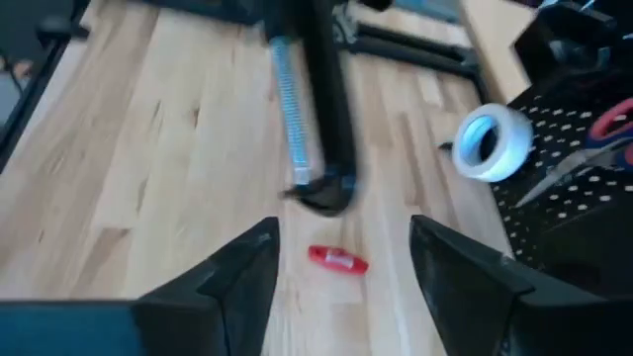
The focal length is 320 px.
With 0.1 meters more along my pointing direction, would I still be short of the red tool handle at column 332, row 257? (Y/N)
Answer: Y
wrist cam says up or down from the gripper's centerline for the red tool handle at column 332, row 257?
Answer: Down
